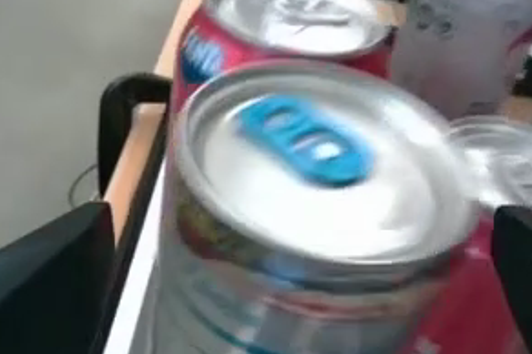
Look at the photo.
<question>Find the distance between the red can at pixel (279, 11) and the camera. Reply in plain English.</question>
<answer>Around 6.5 inches.</answer>
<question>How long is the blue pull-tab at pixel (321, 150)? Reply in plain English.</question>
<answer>I'd say 0.9 inches.</answer>
